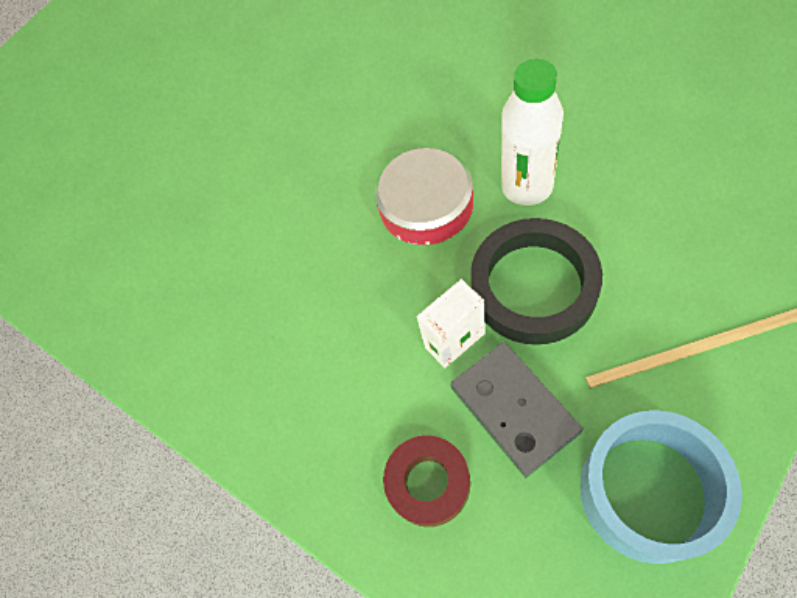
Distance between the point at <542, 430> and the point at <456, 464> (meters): 0.067
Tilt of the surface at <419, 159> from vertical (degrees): 90
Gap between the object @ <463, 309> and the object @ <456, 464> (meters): 0.059
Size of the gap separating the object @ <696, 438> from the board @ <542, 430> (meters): 0.013
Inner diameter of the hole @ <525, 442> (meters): 0.015
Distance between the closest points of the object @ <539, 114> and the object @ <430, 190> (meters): 0.027
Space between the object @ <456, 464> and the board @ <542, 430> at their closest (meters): 0.027
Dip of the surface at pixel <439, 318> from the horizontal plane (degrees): 0
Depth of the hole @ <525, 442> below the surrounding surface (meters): 0.011
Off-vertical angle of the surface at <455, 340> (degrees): 0
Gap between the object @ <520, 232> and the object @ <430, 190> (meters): 0.029
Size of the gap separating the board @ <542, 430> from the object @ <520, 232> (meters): 0.009
